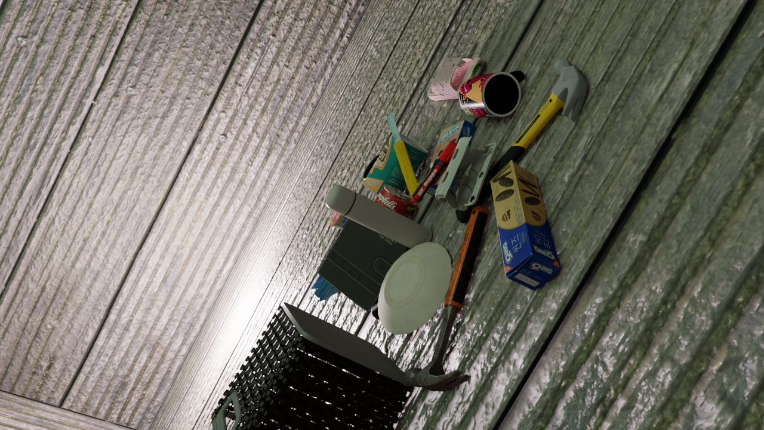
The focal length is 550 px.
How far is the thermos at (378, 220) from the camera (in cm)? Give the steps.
Opposite edges: (328, 191), (429, 241)
True size across the view: about 22.2 cm
Size in pixels = sqrt((429 - 328)^2 + (241 - 191)^2) = 113 px
Distance from the camera = focal length * true size / size in pixels = 550 * 22.2 / 113 = 108.1 cm
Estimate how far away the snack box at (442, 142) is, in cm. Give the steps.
Opposite edges: (472, 123), (427, 192)
True size across the view: about 17.4 cm
Size in pixels = sqrt((472 - 427)^2 + (192 - 123)^2) = 82 px
Distance from the camera = focal length * true size / size in pixels = 550 * 17.4 / 82 = 116.7 cm
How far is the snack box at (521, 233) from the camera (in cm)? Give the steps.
Opposite edges: (505, 165), (538, 288)
True size across the view: about 18.7 cm
Size in pixels = sqrt((538 - 505)^2 + (288 - 165)^2) = 127 px
Distance from the camera = focal length * true size / size in pixels = 550 * 18.7 / 127 = 81.0 cm
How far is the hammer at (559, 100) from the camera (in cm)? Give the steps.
Opposite edges: (570, 63), (462, 223)
True size across the view: about 33.0 cm
Size in pixels = sqrt((570 - 462)^2 + (223 - 63)^2) = 193 px
Distance from the camera = focal length * true size / size in pixels = 550 * 33.0 / 193 = 94.0 cm
